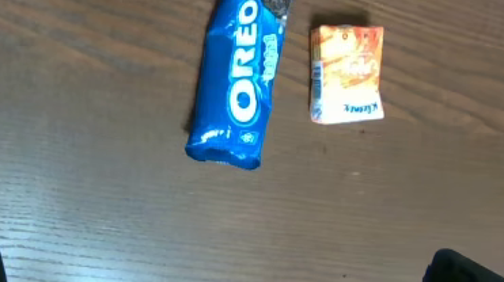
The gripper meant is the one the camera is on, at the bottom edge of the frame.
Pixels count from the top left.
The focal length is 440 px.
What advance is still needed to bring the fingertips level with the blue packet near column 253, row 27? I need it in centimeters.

In the gripper's forward direction, the gap from the tips to the blue packet near column 253, row 27 measures 23 cm.

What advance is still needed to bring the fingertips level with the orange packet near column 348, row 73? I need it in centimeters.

In the gripper's forward direction, the gap from the tips to the orange packet near column 348, row 73 measures 24 cm.

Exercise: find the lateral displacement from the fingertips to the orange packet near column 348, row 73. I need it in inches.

Lining my fingers up with the orange packet near column 348, row 73 takes a sideways move of 4 in to the right.

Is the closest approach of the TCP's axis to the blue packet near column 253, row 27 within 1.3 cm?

no

